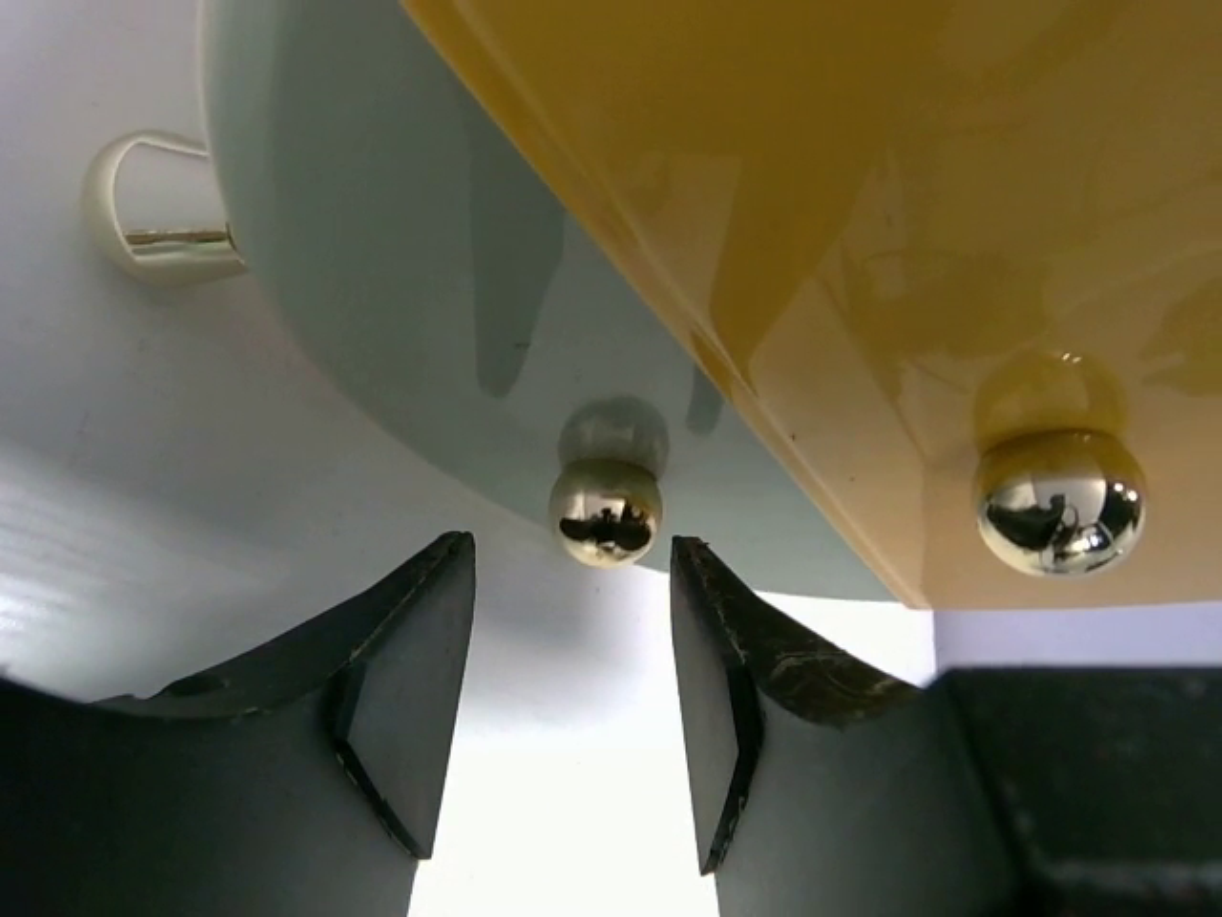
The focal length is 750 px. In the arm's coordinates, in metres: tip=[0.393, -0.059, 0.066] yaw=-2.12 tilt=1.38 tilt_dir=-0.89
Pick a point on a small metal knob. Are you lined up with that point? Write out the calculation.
Small metal knob: pixel (1062, 495)
Going straight down, the gripper lands at: (569, 550)
Error right in the image: about -0.006 m (measured parallel to the ground, though from here the point appears right of the landing spot)
Error up in the image: about -0.002 m
Image right, in the arm's axes = (cos(yaw), sin(yaw)) = (cos(-2.12), sin(-2.12)) = (-0.522, -0.853)
Image up, in the arm's axes = (-sin(yaw), cos(yaw)) = (0.853, -0.522)
Move = error right * image right + error up * image up = -0.006 * (-0.522, -0.853) + (-0.002) * (0.853, -0.522) = (0.001, 0.006) m
New position = tip + move = (0.393, -0.059) + (0.001, 0.006) = (0.394, -0.053) m
Length of the move = sqrt(0.001^2 + 0.006^2) = 0.006 m
Lined up (within 0.02 m)? 0.006 < 0.02, so yes
